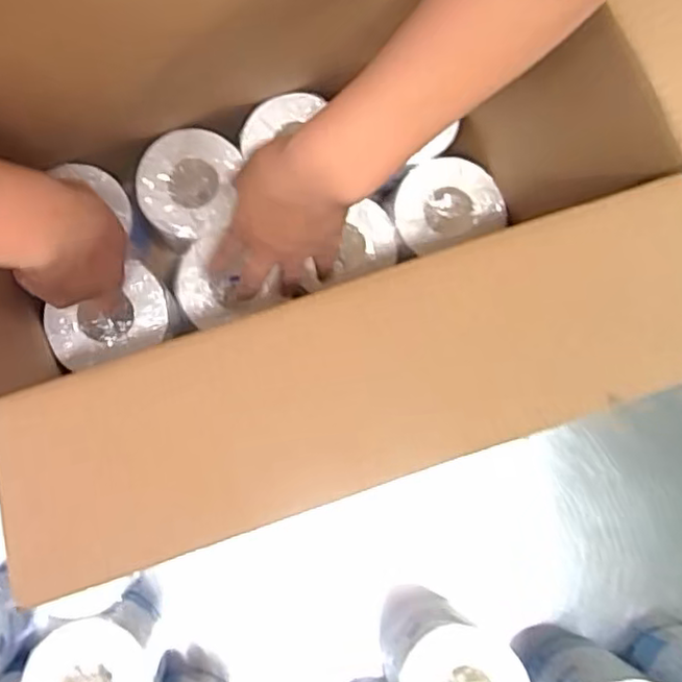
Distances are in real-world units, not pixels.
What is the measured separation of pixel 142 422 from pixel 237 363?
0.056 metres

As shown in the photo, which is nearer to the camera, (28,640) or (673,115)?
(673,115)

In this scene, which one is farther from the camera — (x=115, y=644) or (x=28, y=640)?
(x=28, y=640)

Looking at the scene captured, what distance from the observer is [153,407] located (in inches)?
13.15

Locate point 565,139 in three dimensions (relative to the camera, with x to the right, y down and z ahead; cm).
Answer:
(15.8, -14.5, 49.1)

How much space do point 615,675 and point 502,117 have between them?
451 mm

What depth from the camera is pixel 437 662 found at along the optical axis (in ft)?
1.833

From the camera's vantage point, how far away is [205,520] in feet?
1.058

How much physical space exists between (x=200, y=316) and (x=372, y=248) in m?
0.159

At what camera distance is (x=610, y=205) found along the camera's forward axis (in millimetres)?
382

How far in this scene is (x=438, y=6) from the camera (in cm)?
32.3

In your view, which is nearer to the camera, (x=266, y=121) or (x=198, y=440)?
(x=198, y=440)

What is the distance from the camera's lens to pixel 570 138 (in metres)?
0.485

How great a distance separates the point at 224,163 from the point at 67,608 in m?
0.380

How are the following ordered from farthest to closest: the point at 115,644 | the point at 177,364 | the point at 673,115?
the point at 115,644 → the point at 673,115 → the point at 177,364

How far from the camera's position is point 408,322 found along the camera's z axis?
362mm

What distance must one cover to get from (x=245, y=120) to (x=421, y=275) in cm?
28.6

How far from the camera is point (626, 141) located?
0.431 metres

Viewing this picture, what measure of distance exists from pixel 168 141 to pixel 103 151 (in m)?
0.057

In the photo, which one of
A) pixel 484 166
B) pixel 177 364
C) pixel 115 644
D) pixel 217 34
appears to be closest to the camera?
pixel 177 364

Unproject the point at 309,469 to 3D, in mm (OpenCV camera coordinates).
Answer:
(-17, 61, 330)

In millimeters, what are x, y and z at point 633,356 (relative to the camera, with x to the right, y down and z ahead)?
(141, 6, 354)

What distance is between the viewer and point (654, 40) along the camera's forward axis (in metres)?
0.385
